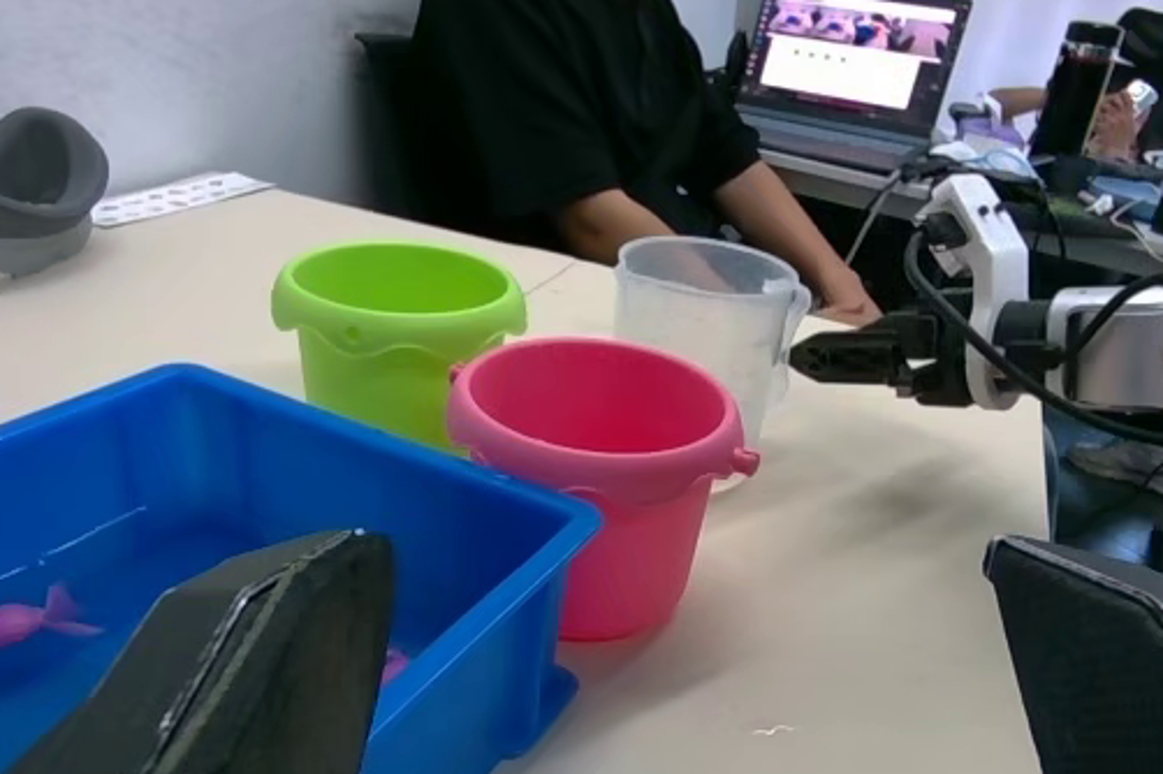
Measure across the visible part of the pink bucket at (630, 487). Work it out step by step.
True size ≈ 12.7 cm
Endpoints: (547, 338), (685, 585)
Size in pixels = √((685 - 547)² + (585 - 338)²) = 283 px
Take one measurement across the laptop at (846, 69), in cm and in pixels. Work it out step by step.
True size ≈ 31.8 cm
Endpoints: (750, 49), (945, 91)
Size in pixels = √((945 - 750)² + (91 - 49)²) = 199 px
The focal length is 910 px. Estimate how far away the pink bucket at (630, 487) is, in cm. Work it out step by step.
Depth = focal length × true size / size in pixels = 910 × 12.7 / 283 = 40.8 cm
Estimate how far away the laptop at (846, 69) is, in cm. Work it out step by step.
Depth = focal length × true size / size in pixels = 910 × 31.8 / 199 = 145.4 cm
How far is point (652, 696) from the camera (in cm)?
36.2
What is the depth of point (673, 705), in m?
0.360
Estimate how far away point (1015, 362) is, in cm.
45.2
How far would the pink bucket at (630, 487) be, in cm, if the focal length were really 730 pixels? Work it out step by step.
Depth = focal length × true size / size in pixels = 730 × 12.7 / 283 = 32.8 cm
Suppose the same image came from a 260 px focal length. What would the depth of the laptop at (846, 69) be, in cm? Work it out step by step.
Depth = focal length × true size / size in pixels = 260 × 31.8 / 199 = 41.5 cm
